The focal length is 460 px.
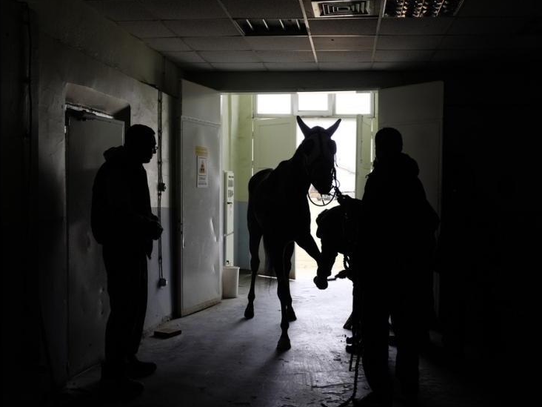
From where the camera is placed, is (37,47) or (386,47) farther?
(386,47)

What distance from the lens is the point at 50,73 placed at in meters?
3.07

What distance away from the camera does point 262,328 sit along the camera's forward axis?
472 cm

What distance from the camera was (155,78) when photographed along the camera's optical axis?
501 cm

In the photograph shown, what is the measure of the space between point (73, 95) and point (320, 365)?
2.83 meters

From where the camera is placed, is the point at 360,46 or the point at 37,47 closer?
the point at 37,47

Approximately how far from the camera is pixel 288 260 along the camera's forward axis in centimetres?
502

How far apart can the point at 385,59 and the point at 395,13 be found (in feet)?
4.52

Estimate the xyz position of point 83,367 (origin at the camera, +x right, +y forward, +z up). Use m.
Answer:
(-1.43, 3.52, -1.24)

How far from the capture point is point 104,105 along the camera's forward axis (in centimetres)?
399

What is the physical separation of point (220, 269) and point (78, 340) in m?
2.63

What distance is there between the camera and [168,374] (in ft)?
11.3

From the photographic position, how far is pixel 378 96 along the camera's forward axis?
5522 millimetres

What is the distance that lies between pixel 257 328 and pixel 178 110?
255 centimetres

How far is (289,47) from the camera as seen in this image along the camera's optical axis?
191 inches

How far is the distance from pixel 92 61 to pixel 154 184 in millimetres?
1498

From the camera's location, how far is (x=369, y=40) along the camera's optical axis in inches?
179

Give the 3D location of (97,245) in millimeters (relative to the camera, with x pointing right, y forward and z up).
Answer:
(-1385, 3695, -331)

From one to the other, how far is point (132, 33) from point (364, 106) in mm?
5550

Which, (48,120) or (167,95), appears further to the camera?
(167,95)

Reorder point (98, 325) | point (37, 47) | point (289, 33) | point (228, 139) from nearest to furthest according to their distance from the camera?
point (37, 47)
point (98, 325)
point (289, 33)
point (228, 139)

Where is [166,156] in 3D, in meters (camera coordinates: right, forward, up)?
(-1.15, 5.12, 0.52)

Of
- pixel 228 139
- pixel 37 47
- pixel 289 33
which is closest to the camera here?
pixel 37 47
